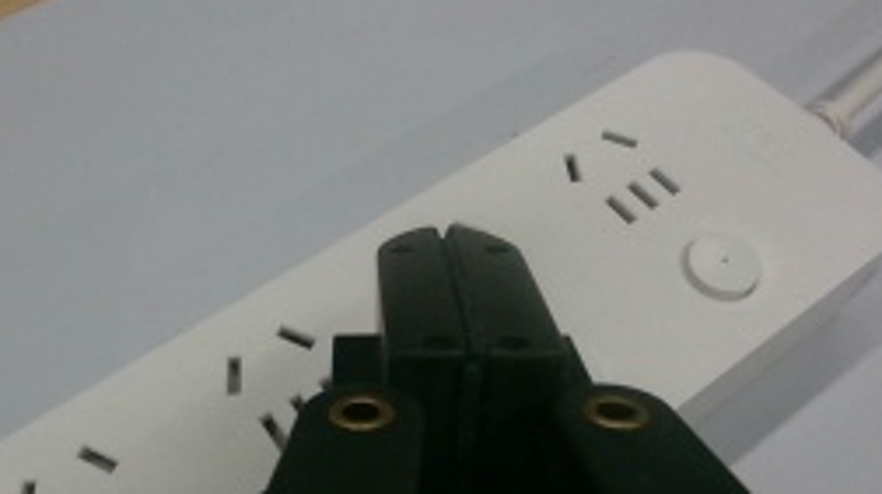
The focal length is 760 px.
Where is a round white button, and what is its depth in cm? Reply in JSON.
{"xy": [719, 261], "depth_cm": 15.1}
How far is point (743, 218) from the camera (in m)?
0.158
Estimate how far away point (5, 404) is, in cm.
17.5
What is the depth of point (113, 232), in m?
0.199
